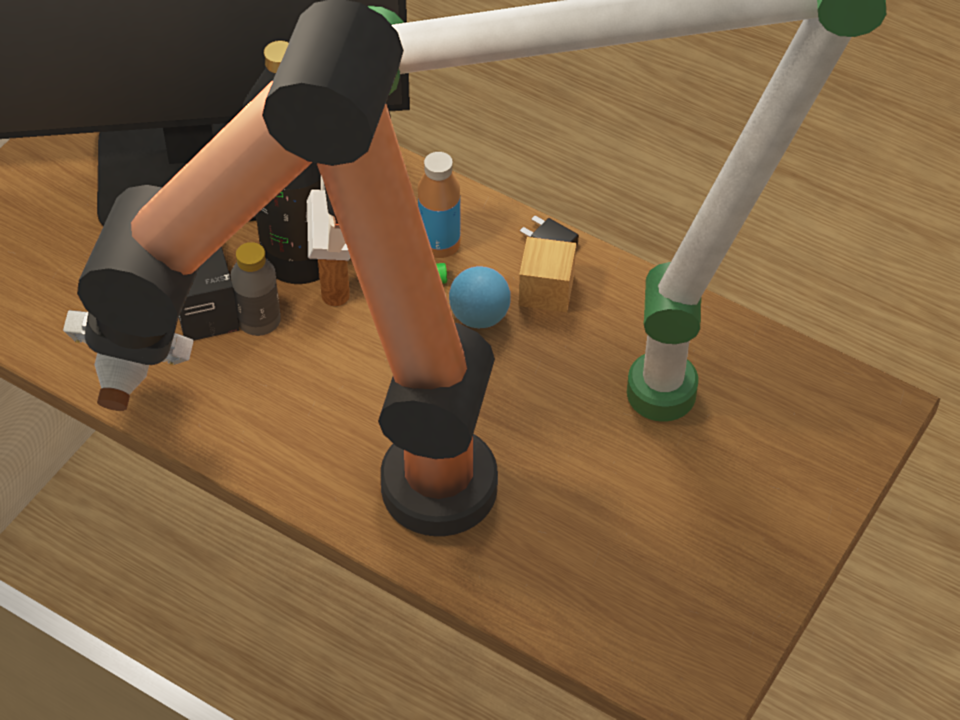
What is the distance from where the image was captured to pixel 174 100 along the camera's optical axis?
2209 millimetres

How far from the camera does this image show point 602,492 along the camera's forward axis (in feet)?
6.685

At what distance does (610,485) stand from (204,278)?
48.3 centimetres

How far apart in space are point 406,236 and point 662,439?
0.488 meters

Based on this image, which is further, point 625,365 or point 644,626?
point 625,365

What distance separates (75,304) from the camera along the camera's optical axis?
86.08 inches

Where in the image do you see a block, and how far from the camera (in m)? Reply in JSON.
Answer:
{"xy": [547, 274], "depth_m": 2.144}

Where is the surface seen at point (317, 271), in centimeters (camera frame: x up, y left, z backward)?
(9.8, 18.0, -219.7)

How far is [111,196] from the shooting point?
227.1cm

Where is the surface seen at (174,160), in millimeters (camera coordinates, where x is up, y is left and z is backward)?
(231, 354, -2298)

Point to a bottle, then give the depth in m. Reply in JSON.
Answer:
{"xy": [255, 291], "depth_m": 2.101}

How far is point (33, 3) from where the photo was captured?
81.79 inches

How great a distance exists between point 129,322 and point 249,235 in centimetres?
52.0

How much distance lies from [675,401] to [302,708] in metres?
0.907

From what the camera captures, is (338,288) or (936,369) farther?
(936,369)

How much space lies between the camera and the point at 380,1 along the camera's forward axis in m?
2.125

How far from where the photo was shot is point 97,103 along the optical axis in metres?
2.200

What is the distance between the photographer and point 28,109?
7.207ft

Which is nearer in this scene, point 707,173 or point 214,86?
point 214,86
